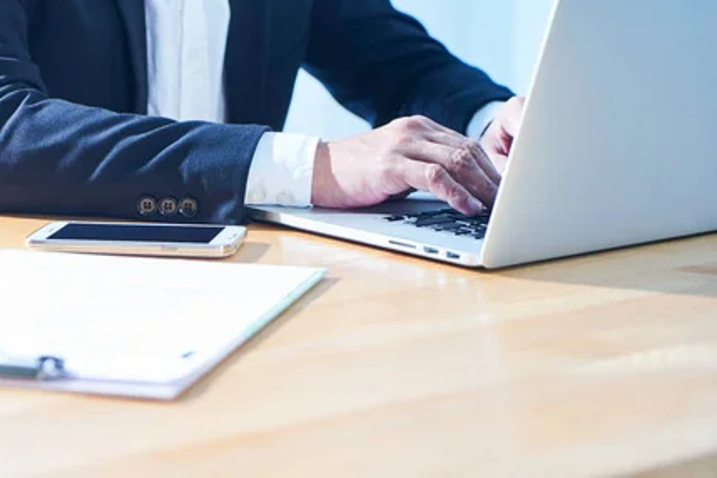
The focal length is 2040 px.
- Please identify which of the laptop keyboard and the clipboard is nearest the camera.
- the clipboard
- Planning a pinch grasp: is the white shirt cuff at pixel (281, 171) narrower than the 0.03 m finger gap? (Y/N)
- N
- The white shirt cuff at pixel (281, 171) — depth? In metres, please. No need to be exact.
- 1.6 m
